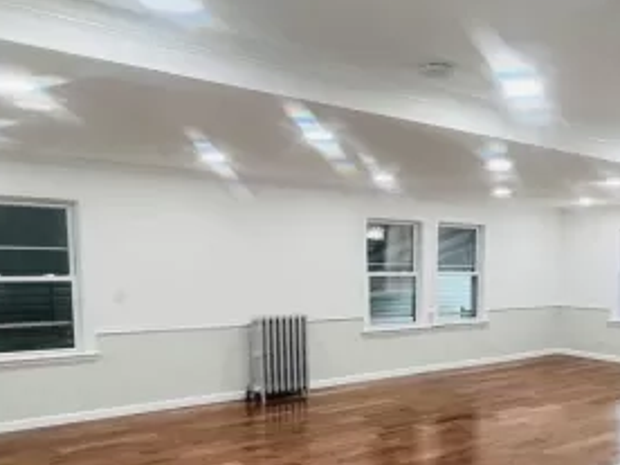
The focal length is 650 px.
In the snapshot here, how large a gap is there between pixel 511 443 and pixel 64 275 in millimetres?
4012

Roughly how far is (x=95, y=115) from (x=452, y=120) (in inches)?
75.5

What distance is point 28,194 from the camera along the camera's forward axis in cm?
592

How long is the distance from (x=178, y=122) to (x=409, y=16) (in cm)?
189

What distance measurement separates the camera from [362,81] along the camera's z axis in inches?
127

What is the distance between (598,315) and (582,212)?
57.5 inches

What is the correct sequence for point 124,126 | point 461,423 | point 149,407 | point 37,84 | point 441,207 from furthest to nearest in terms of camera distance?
point 441,207
point 149,407
point 461,423
point 124,126
point 37,84

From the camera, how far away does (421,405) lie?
597 centimetres

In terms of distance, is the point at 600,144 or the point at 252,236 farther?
the point at 252,236

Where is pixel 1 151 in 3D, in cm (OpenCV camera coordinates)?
(-214, -53, 568)

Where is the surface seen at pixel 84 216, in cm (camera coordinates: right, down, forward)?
(-175, -7, 612)

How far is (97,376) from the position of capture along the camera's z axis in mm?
6122

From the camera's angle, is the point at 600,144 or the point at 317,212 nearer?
the point at 600,144

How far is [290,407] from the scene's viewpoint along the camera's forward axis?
20.3ft

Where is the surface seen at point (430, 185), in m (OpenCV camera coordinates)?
(1.28, -0.47, 6.65)

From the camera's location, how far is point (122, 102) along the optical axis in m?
3.57

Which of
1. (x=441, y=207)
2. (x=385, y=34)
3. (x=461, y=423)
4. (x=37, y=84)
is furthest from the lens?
(x=441, y=207)

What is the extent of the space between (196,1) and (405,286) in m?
5.69

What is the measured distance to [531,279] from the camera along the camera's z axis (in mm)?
8543

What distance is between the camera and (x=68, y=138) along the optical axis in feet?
16.0

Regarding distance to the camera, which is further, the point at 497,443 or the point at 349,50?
the point at 497,443

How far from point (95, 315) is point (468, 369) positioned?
165 inches

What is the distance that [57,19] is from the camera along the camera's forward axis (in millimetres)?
2651
